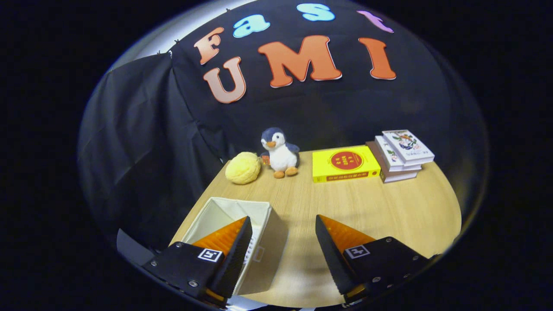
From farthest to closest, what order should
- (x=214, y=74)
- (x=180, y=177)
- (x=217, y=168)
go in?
(x=217, y=168) > (x=180, y=177) > (x=214, y=74)

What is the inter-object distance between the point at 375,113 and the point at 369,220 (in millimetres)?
606

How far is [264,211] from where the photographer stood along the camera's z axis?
0.30 metres

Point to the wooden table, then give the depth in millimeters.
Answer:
(345, 203), 398 millimeters

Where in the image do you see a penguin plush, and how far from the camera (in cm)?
[278, 153], 57.1 cm

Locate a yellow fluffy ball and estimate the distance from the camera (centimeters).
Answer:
(243, 168), 57.3 centimeters

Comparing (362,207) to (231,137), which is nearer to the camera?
(362,207)

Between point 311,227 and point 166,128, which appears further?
point 166,128

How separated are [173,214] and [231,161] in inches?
29.29

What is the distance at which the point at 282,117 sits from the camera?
0.76 meters

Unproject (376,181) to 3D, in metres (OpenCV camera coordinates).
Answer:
(0.350, 0.086, 0.430)

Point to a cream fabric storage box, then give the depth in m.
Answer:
(235, 211), 0.337 m

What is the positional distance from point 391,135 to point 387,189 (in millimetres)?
306

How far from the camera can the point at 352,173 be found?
0.46 meters

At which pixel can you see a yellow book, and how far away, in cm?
[345, 164], 50.6 cm

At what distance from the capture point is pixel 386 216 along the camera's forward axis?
300mm

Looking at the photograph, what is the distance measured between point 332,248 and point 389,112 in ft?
2.65

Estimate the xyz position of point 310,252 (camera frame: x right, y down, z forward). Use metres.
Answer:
(0.077, 0.270, 0.285)

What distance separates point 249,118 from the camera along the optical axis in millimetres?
816

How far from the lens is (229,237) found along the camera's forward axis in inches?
3.72

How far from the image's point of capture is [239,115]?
821 millimetres

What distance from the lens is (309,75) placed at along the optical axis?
1.834ft
